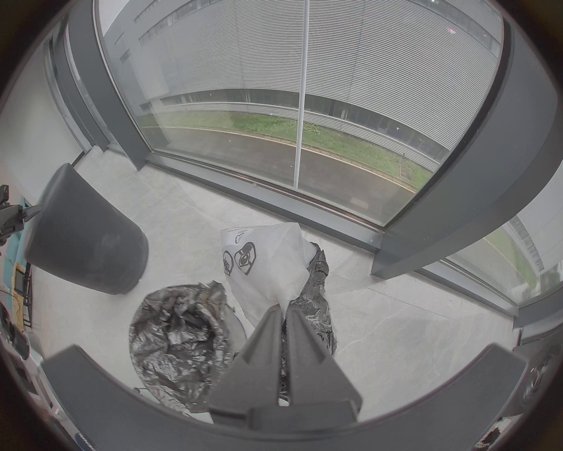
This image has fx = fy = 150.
Are the camera and point (311, 237) separated by more than 0.3 m?
A: No
B: Yes
Answer: B: Yes
Are the camera and point (190, 352) separated by more than 0.4 m?
A: No
B: Yes
Answer: A: No
Are the camera and point (296, 219) separated by more than 1 m?
A: No
B: Yes
Answer: A: No
